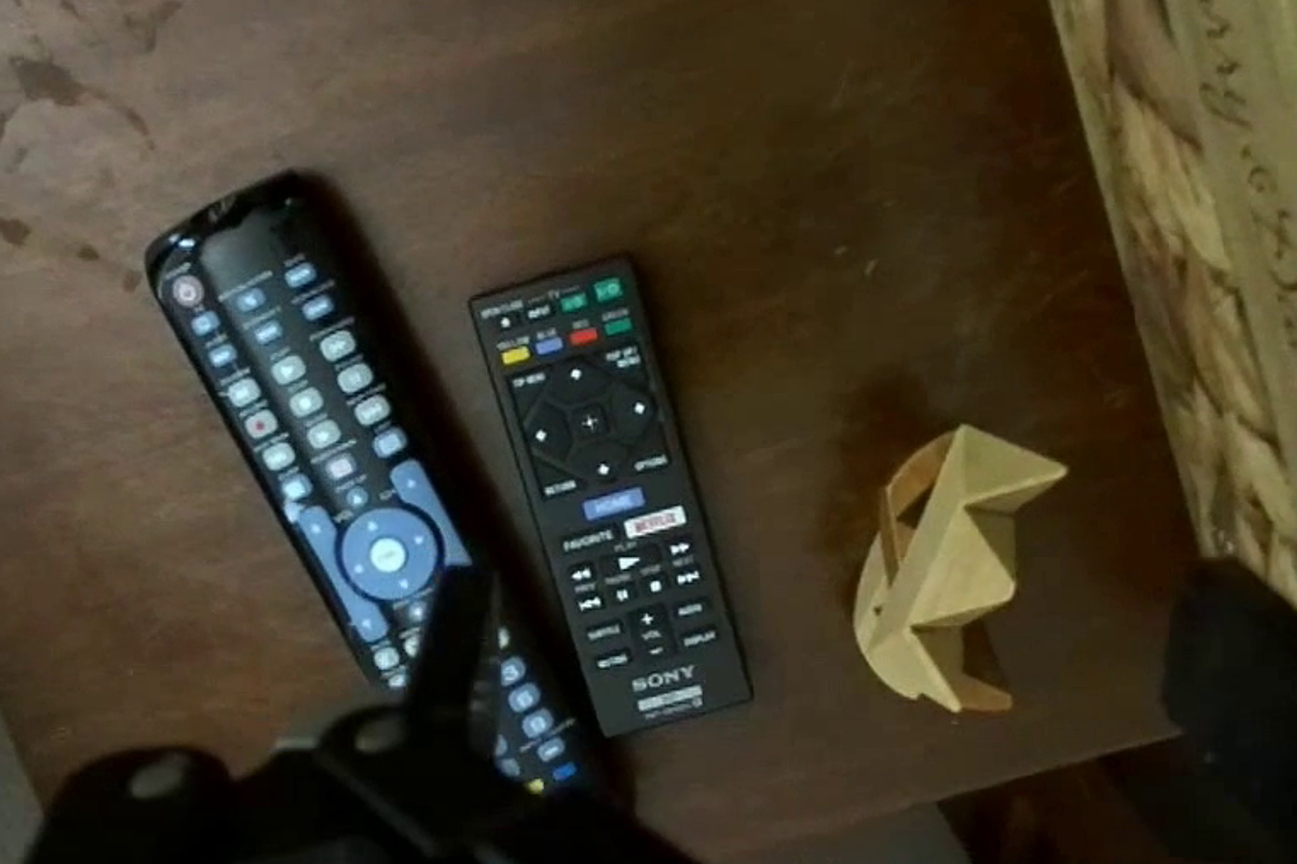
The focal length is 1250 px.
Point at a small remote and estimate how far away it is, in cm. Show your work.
Location: (563, 326)
Endpoints: (548, 278), (676, 718)
Apparent size = sqrt((676 - 548)**2 + (718 - 278)**2) = 458 px
Physical size ~ 12.8 cm
Distance = focal length * physical size / apparent size = 1250 * 12.8 / 458 = 34.9 cm
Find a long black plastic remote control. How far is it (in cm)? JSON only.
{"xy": [282, 321], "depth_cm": 32.0}
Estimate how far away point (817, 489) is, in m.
0.355
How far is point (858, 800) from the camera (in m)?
0.376
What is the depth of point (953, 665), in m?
0.309
